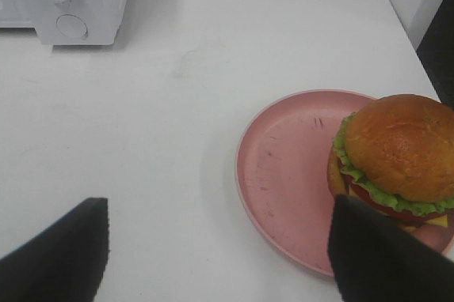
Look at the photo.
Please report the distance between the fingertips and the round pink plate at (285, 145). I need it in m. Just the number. 0.307
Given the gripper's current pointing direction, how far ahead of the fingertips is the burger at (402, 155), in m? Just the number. 0.166
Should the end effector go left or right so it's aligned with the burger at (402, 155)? right
